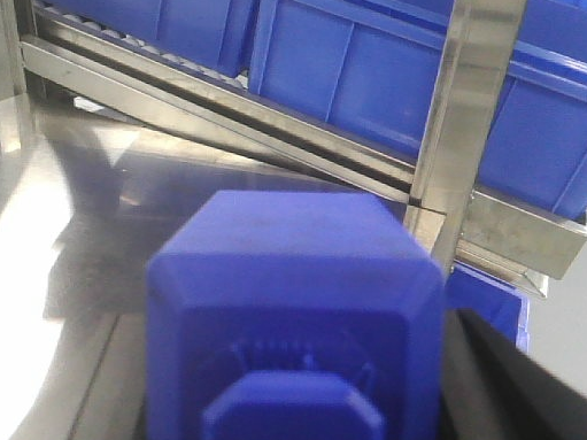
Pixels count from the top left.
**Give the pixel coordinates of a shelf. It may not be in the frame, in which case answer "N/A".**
x=264, y=133

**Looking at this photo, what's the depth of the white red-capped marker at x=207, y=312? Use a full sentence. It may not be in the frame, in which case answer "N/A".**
N/A

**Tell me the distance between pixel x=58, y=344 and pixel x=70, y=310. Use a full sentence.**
Measured point to point, pixel x=58, y=344 and pixel x=70, y=310 are 36 millimetres apart.

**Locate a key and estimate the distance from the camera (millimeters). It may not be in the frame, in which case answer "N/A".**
N/A

